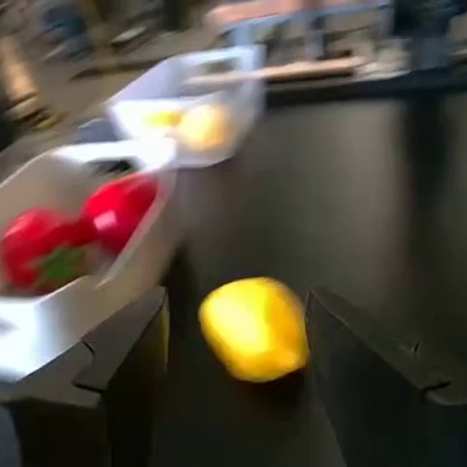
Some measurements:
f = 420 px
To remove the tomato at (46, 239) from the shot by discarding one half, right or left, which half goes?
Left.
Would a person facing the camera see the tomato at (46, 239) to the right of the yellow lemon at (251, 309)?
Yes.
